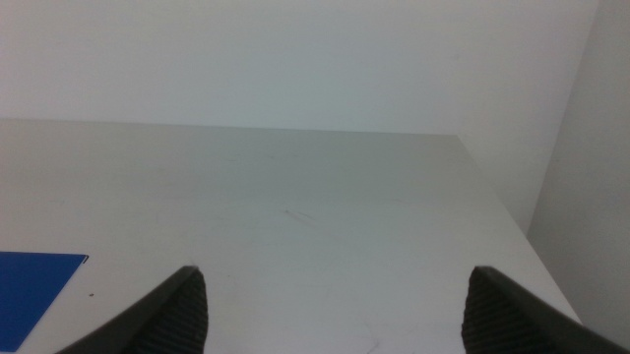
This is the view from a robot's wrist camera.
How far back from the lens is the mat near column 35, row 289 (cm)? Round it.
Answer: Somewhere near 33 cm.
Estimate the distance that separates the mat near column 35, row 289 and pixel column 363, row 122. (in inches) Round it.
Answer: Looks like 18 in.
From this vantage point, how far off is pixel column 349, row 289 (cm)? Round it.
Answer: 34 cm from the camera.
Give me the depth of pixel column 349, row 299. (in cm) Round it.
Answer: Estimated at 34 cm.
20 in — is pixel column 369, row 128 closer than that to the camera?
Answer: no
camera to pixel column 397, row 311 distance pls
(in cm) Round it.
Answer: It's roughly 33 cm from the lens.
